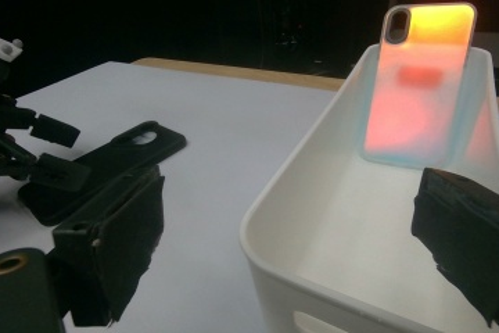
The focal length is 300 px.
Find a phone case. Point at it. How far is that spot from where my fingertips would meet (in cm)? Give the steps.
Where the fingertips would meet: pixel (281, 183), depth ≈ 11.2 cm
Phone case: pixel (426, 36), depth ≈ 26.5 cm
Forward = object depth − fingertip depth = 26.5 − 11.2 = 15.3 cm
Right of the fingertips ≈ 14.1 cm
Down from the fingertips ≈ -12.1 cm
Total distance = √(forward² + right² + down²) = √(15.3² + 14.1² + (-12.1)²) = 24.1 cm
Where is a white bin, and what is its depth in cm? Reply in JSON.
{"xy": [348, 278], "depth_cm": 20.1}
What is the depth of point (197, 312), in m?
0.191
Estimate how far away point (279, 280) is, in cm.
10.2
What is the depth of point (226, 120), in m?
0.396
